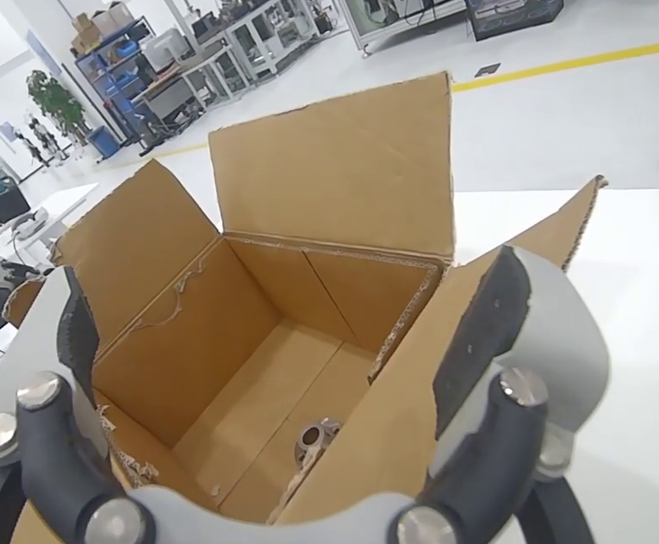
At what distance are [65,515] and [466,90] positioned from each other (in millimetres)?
2516

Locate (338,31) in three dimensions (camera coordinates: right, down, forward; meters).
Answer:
(0.095, -2.874, 4.849)

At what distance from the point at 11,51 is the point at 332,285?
7.86 m

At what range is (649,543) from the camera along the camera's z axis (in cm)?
26.5

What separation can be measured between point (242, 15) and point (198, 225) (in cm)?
497.8

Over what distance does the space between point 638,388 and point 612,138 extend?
147.3 centimetres

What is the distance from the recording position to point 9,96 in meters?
5.65

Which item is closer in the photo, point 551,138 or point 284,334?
point 284,334

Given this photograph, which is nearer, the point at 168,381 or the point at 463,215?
the point at 168,381

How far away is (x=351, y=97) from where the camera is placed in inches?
11.89

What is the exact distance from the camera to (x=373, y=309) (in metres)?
0.40

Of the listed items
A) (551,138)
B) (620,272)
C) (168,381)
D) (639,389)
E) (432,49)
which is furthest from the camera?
(432,49)

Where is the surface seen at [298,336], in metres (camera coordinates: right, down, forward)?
(-0.045, 0.086, 0.539)

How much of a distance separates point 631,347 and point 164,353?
0.45m

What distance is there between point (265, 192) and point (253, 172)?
2.6 cm

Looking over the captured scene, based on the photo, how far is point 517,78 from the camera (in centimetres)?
208.1

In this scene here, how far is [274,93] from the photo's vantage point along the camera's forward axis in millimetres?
4121

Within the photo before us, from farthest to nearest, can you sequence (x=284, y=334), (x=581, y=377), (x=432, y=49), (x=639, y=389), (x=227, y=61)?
(x=227, y=61) > (x=432, y=49) > (x=284, y=334) > (x=639, y=389) > (x=581, y=377)

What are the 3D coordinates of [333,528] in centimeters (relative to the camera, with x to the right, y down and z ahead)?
(0.0, 3.8, 6.2)

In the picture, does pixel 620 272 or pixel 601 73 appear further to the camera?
pixel 601 73

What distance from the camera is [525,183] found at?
152.2 centimetres

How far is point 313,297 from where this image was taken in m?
0.46

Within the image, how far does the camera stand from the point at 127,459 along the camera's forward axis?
29.2 centimetres
